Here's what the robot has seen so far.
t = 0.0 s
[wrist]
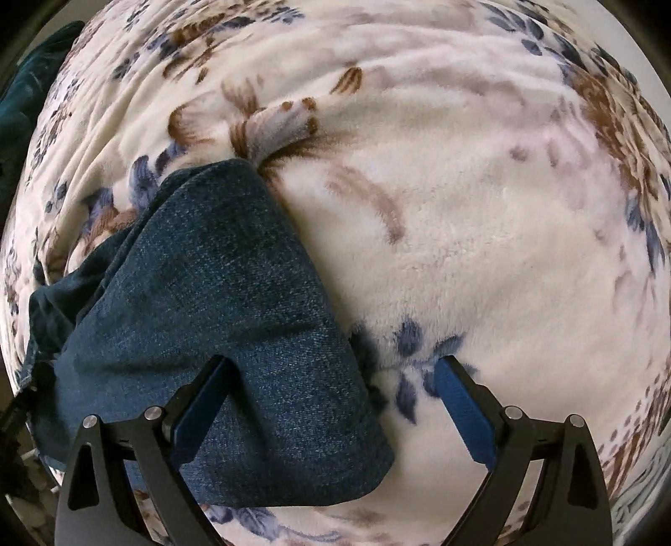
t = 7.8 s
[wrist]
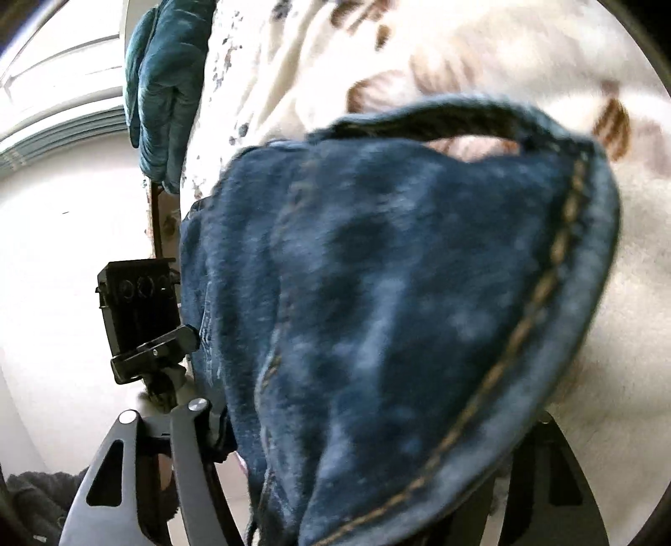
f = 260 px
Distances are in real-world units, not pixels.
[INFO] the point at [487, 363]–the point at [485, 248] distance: 0.023 meters
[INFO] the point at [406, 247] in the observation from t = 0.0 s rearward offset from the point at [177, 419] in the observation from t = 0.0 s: 0.052 meters
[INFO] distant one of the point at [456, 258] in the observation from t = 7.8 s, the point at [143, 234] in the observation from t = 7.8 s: the point at [143, 234] in the observation from t = 7.8 s
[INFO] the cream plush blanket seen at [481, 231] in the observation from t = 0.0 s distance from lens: 0.110 meters
